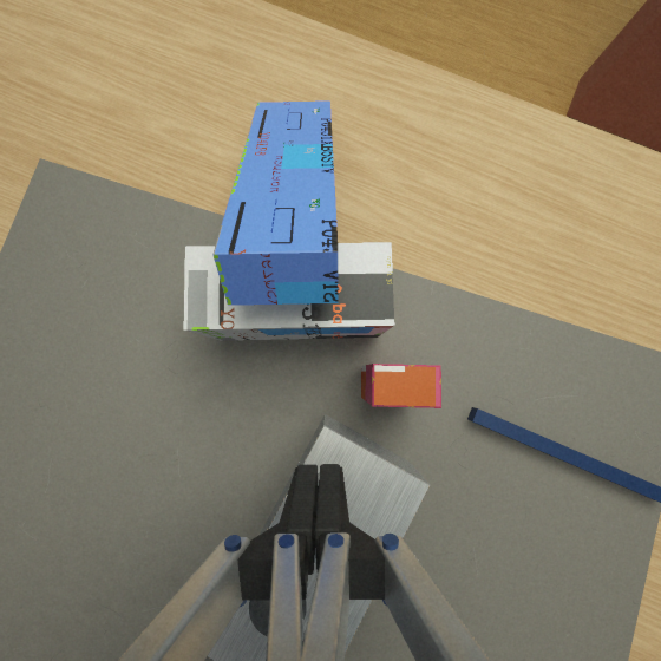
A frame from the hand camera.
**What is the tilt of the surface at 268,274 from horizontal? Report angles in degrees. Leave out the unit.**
55

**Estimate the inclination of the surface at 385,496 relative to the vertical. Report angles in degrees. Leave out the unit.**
90

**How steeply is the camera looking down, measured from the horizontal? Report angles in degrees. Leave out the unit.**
84

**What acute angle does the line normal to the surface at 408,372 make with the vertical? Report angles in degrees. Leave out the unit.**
2

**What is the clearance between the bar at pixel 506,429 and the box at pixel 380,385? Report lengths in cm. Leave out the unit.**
3.6

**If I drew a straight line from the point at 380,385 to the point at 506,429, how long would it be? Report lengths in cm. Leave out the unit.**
10.0

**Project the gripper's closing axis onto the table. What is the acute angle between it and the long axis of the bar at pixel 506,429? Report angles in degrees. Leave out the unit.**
25

